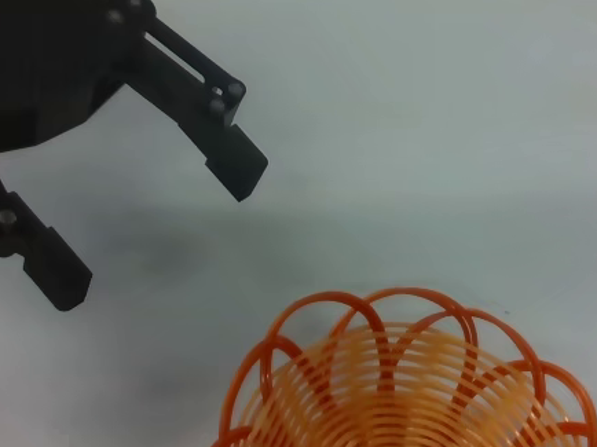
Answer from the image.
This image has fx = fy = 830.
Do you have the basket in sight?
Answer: Yes.
